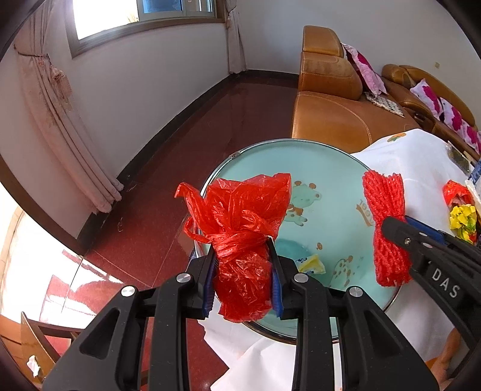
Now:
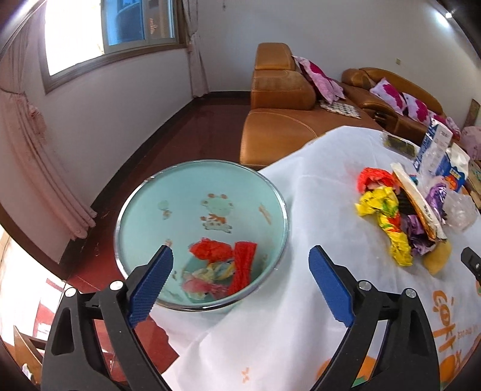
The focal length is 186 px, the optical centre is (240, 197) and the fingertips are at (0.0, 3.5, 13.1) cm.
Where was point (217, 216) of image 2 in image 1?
[294, 206]
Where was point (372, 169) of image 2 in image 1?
[456, 184]
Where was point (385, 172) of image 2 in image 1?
[466, 189]
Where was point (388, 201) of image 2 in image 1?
[471, 219]
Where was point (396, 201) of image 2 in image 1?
[475, 220]
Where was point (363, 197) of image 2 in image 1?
[453, 211]
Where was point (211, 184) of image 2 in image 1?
[301, 169]
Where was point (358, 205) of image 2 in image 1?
[451, 218]
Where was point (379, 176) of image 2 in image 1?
[463, 192]
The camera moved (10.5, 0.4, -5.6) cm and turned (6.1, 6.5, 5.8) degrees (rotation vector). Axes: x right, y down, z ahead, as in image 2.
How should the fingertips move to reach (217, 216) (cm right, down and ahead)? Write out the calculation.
Match in image 1: (294, 206)
Lens distortion: small
With the camera's turn undone = (294, 206) rotated by (-6.1, -6.5, -5.8) degrees = (274, 221)
Disparity in x = 274 - 217 = 57 px
Pixels from centre = 274 - 240 = 34 px
Depth = (focal length * move right - pixels from centre * move ahead) / disparity = (186 * 10.5 - 34 * (-5.6)) / 57 = (1953 - (-190.4)) / 57 = 2143.4 / 57 = 37.6 cm
Right of the camera ~ -4.8 cm
Down from the camera ~ 3.8 cm
Offset = (right, down, depth) - fingertips = (-4.8, 3.8, 37.6) - (0.0, 3.5, 13.1) = (-4.8, 0.3, 24.5) cm
Between the fingers? no
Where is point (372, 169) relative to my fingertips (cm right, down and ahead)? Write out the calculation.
Match in image 1: (456, 184)
Lens distortion: too large to triangulate
Depth ~ 21.4 cm
Right of the camera ~ 18.8 cm
Down from the camera ~ -4.0 cm
Offset = (right, down, depth) - fingertips = (18.8, -4.0, 21.4) - (0.0, 3.5, 13.1) = (18.8, -7.5, 8.3) cm
Between the fingers? no
